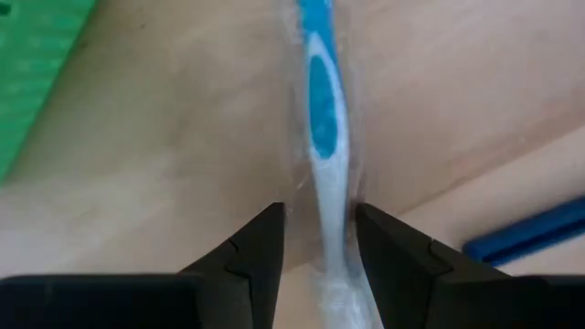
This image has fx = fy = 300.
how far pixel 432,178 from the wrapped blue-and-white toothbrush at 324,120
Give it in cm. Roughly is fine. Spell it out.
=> Five centimetres
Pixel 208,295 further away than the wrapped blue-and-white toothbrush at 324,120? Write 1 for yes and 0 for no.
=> 0
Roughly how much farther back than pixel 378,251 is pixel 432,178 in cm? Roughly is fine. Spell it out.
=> Three centimetres
